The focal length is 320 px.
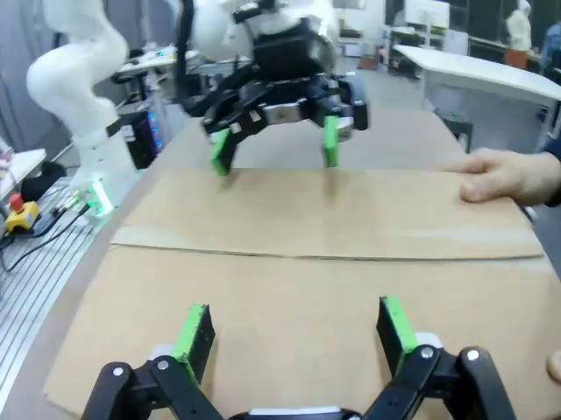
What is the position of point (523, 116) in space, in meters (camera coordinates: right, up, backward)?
(3.087, 1.289, -3.048)

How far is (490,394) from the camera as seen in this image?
76 mm

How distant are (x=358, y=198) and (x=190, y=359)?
0.181 metres

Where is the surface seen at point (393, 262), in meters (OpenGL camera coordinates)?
(0.073, -0.029, -0.196)

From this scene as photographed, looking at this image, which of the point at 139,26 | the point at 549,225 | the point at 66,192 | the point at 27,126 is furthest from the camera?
the point at 139,26

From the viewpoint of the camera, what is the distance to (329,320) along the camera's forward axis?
0.166 m

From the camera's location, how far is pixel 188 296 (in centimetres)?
18.5

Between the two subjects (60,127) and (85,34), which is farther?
(60,127)

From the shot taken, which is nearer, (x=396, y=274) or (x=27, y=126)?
(x=396, y=274)

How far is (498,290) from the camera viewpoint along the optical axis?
169 millimetres

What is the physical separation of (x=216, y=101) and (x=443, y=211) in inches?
9.02

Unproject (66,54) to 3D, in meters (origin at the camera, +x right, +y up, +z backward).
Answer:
(-0.381, 0.289, -0.413)

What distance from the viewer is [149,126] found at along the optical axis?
6.421 ft

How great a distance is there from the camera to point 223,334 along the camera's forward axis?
163mm

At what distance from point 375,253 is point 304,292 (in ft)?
0.185

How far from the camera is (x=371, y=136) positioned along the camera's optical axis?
1.919 feet

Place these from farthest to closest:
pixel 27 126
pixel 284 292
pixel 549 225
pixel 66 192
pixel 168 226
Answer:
1. pixel 27 126
2. pixel 549 225
3. pixel 66 192
4. pixel 168 226
5. pixel 284 292

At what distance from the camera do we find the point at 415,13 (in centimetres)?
402.9

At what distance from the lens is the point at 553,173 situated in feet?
0.768

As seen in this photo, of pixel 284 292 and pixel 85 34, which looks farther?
pixel 85 34

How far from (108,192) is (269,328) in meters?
0.600

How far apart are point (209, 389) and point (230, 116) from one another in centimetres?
22.2

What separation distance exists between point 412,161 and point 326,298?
408mm
